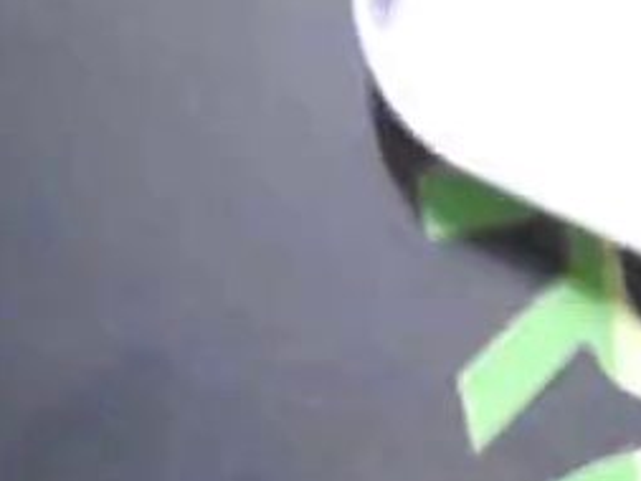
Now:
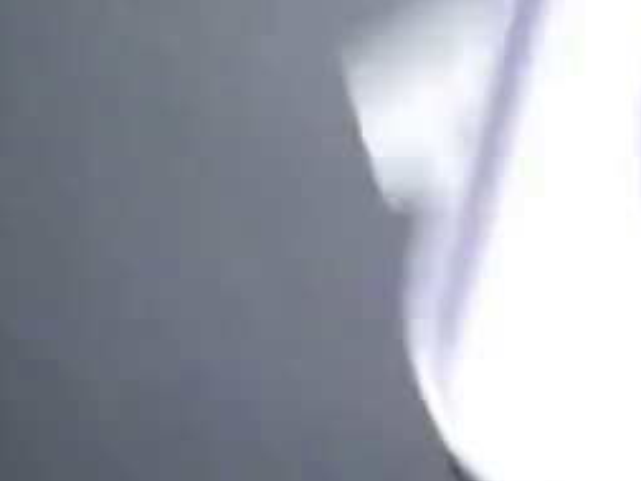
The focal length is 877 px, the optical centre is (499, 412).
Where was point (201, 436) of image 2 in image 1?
[113, 78]
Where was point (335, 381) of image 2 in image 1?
[266, 33]
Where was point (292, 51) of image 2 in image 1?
out of view
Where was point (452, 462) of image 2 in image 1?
[382, 141]
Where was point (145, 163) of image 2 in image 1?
out of view
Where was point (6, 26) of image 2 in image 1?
out of view
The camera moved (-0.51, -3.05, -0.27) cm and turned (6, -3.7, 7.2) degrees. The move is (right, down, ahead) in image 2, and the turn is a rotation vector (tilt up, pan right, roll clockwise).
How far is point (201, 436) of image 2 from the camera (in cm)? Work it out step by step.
Match in image 1: (113, 78)
Lens distortion: small
With the camera's turn undone = (113, 78) rotated by (-6, 3.7, -7.2) degrees = (158, 231)
Shift in y = 231 − 436 = -205 px
Pixels from centre = 231 − 412 = -181 px
Depth = (focal length × move down − pixels from centre × move ahead) / shift = (877 × (-3.05) − (-181) × (-0.27)) / (-205) = (-2674.85 − 48.87) / (-205) = -2723.72 / (-205) = 13.3 cm
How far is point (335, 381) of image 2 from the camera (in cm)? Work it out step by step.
Match in image 1: (266, 33)
Lens distortion: small
With the camera's turn undone = (266, 33) rotated by (-6, 3.7, -7.2) degrees = (295, 169)
Shift in y = 169 − 381 = -212 px
Pixels from centre = 169 − 412 = -243 px
Depth = (focal length × move down − pixels from centre × move ahead) / shift = (877 × (-3.05) − (-243) × (-0.27)) / (-212) = (-2674.85 − 65.61) / (-212) = -2740.46 / (-212) = 12.9 cm
